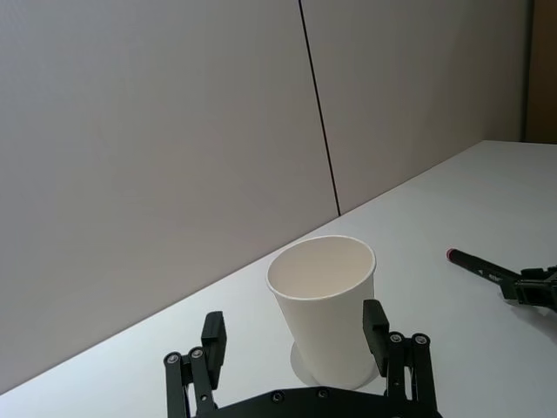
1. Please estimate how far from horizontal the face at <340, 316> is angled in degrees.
85 deg
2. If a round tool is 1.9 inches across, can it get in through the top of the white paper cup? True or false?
true
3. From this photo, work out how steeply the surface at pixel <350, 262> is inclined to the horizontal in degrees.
79 deg
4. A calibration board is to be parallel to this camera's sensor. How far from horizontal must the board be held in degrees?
66 deg
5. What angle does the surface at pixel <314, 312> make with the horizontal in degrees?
82 deg
